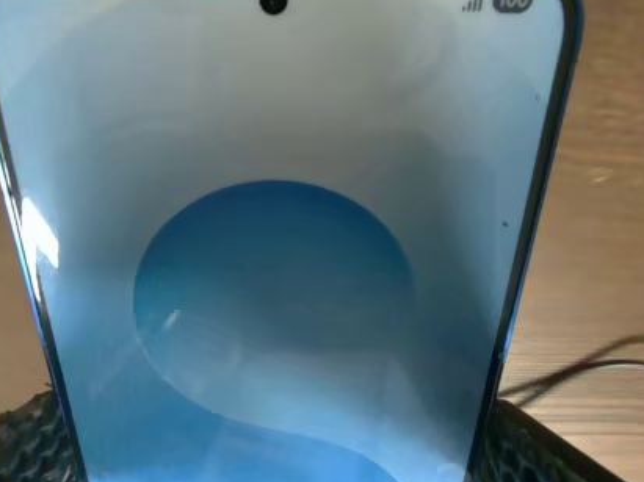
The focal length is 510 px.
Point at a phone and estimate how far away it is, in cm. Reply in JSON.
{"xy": [274, 125], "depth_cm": 7.1}
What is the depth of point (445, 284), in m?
0.081
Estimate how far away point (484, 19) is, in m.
0.065
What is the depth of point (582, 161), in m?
0.262
